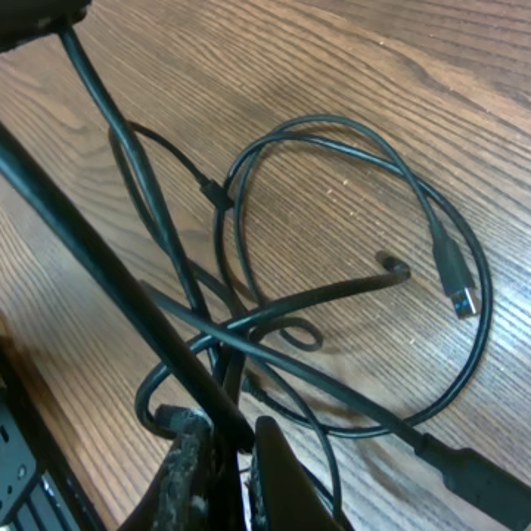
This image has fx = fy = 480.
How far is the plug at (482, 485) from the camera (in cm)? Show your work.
Real size: about 2.1 cm
Endpoints: (471, 503), (496, 464)
Size in the image = sqrt((496 - 471)^2 + (503 - 464)^2) = 46 px
Distance from the camera = focal length * real size / size in the image = 480 * 2.1 / 46 = 21.9 cm
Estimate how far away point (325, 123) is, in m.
0.30
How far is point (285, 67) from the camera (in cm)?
32.2
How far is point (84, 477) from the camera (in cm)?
35.0
